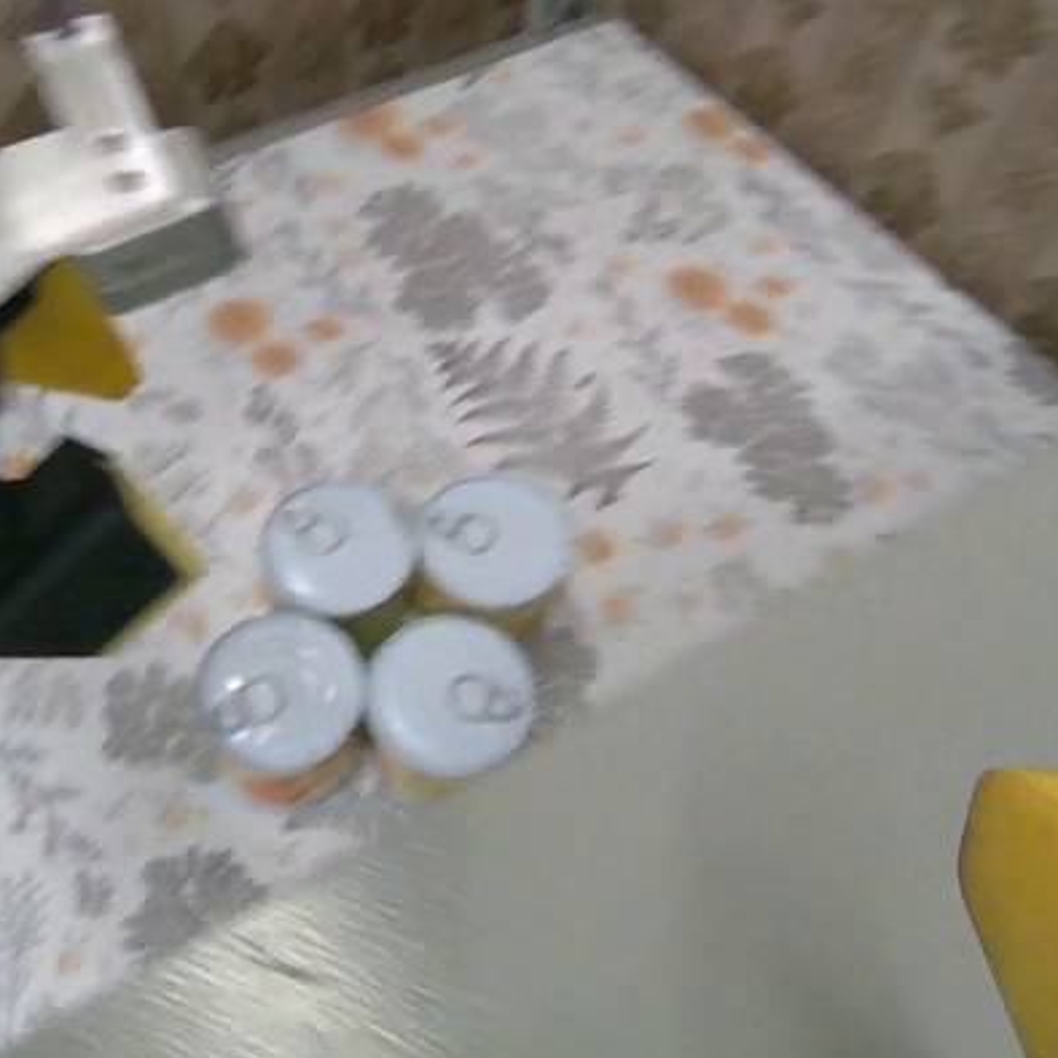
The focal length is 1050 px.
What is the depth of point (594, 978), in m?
0.14
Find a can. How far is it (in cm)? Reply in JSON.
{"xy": [283, 675], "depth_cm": 46.6}
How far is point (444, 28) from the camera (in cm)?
90.5
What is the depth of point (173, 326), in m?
0.67
